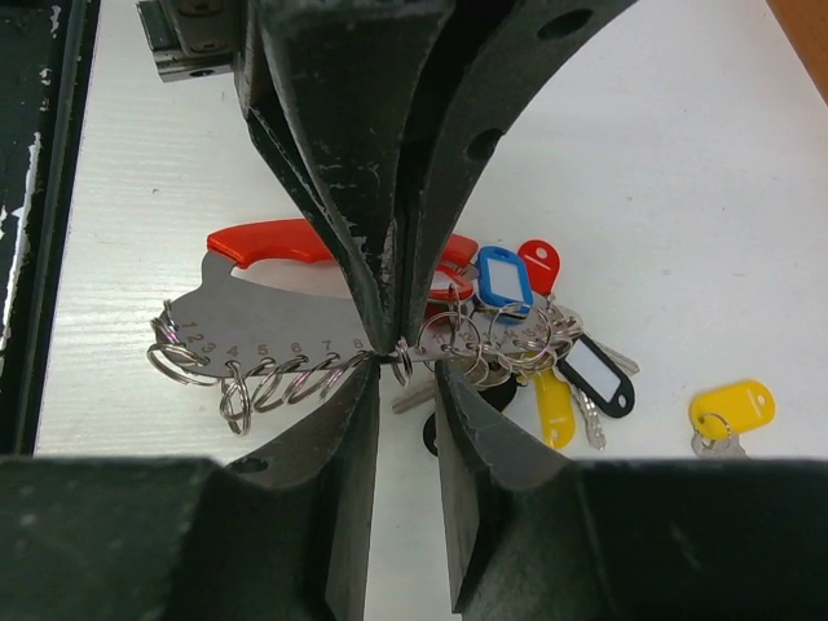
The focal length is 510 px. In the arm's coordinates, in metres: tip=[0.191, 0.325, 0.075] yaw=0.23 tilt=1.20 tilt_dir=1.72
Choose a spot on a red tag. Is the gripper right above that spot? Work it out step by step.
Red tag: pixel (541, 259)
Going straight down, the gripper lands at: (376, 399)
Error right in the picture: about 0.077 m
Error up in the picture: about 0.068 m
Picture right, in the arm's axes = (cos(yaw), sin(yaw)) = (cos(0.23), sin(0.23)) = (0.974, 0.228)
Picture up, in the arm's axes = (-sin(yaw), cos(yaw)) = (-0.228, 0.974)
Move = error right * picture right + error up * picture up = 0.077 * (0.974, 0.228) + 0.068 * (-0.228, 0.974) = (0.059, 0.084) m
Goal = tip + move = (0.191, 0.325) + (0.059, 0.084) = (0.250, 0.409) m
Length of the move = sqrt(0.059^2 + 0.084^2) = 0.103 m
Lined up (within 0.02 m)? 0.103 >= 0.02, so no
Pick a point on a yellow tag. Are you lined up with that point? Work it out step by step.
Yellow tag: pixel (738, 408)
Going straight down, the gripper lands at: (376, 399)
Error right in the picture: about 0.173 m
Error up in the picture: about -0.001 m
Picture right, in the arm's axes = (cos(yaw), sin(yaw)) = (cos(0.23), sin(0.23)) = (0.974, 0.228)
Picture up, in the arm's axes = (-sin(yaw), cos(yaw)) = (-0.228, 0.974)
Move = error right * picture right + error up * picture up = 0.173 * (0.974, 0.228) + (-0.001) * (-0.228, 0.974) = (0.169, 0.038) m
Goal = tip + move = (0.191, 0.325) + (0.169, 0.038) = (0.360, 0.363) m
Length of the move = sqrt(0.169^2 + 0.038^2) = 0.173 m
Lined up (within 0.02 m)? 0.173 >= 0.02, so no
